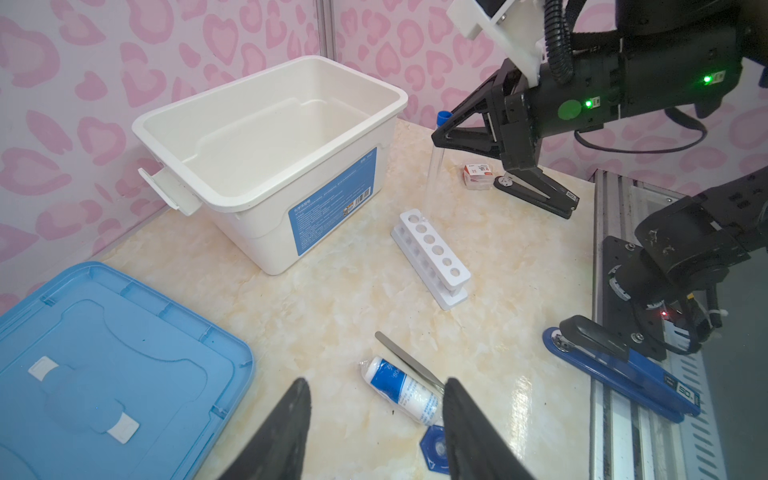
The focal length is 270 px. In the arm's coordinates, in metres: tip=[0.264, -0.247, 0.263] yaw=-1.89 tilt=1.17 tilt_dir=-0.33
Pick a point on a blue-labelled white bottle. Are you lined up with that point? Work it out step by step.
Blue-labelled white bottle: at (393, 384)
Going straight down, the gripper lands at: (364, 455)
Offset right in the picture ≈ 0.031 m
Offset up in the picture ≈ 0.059 m
Picture right, in the arm's axes = (cos(yaw), sin(yaw)) = (cos(-1.89), sin(-1.89)) = (-0.314, -0.949)
Picture up, in the arm's axes = (-sin(yaw), cos(yaw)) = (0.949, -0.314)
Move = offset right · picture right + offset up · picture up = 0.031 · (-0.314, -0.949) + 0.059 · (0.949, -0.314) = (0.046, -0.048) m
Goal = tip + move = (0.264, -0.247) + (0.046, -0.048) = (0.310, -0.295) m
Length of the move = √(0.046² + (-0.048)²) = 0.066 m
Lined up (within 0.02 m)? 0.066 ≥ 0.02, so no
